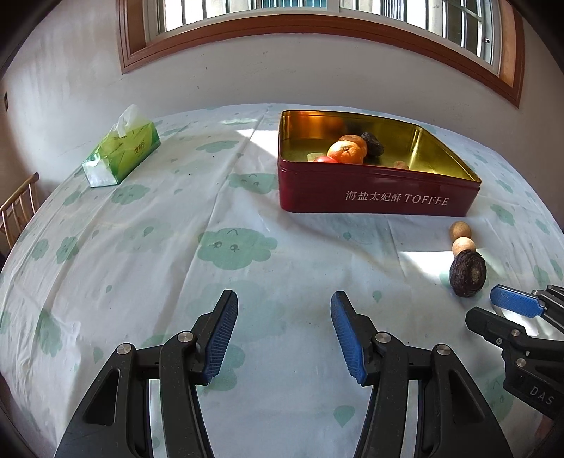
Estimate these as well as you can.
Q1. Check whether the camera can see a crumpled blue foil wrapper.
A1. no

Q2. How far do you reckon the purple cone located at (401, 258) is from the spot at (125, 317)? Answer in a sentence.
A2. I'd need a view that shows the purple cone, and this one doesn't.

Q3. Compare the spot at (416, 363) with the spot at (337, 66): which one is closer to the camera? Answer in a sentence.
A3. Pretty sure it's the spot at (416, 363).

Q4. Give the pixel coordinates of a green tissue pack.
A4. (121, 155)

